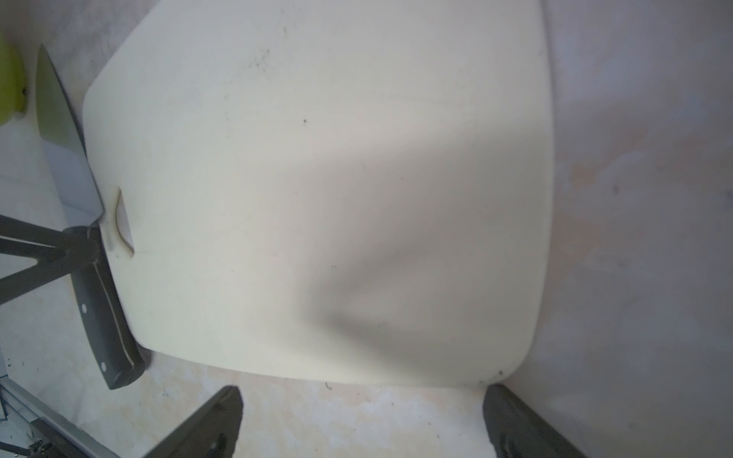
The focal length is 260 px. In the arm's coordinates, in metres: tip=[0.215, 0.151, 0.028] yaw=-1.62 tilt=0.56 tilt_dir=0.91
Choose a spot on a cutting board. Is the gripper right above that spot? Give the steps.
Cutting board: at (319, 145)
Going straight down, the gripper lands at: (381, 358)
Error right in the image ≈ -0.028 m
Error up in the image ≈ 0.083 m
Image right, in the arm's axes = (cos(yaw), sin(yaw)) = (cos(-1.62), sin(-1.62)) = (-0.049, -0.999)
Image up, in the arm's axes = (-sin(yaw), cos(yaw)) = (0.999, -0.049)
Move = error right × image right + error up × image up = -0.028 × (-0.049, -0.999) + 0.083 × (0.999, -0.049) = (0.084, 0.024) m
New position = tip + move = (0.215, 0.151) + (0.084, 0.024) = (0.299, 0.175) m
Length of the move = √(0.084² + 0.024²) = 0.087 m
Lined up (within 0.02 m)? 0.087 ≥ 0.02, so no
